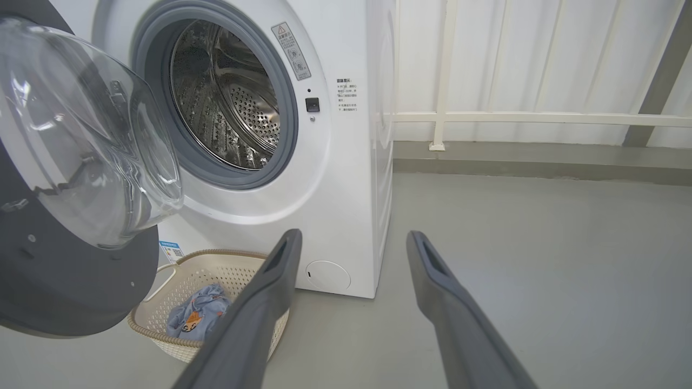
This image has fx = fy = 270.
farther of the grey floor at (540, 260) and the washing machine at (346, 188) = grey floor
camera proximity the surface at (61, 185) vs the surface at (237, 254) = surface at (61, 185)
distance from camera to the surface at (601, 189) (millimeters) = 987
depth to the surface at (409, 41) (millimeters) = 1102
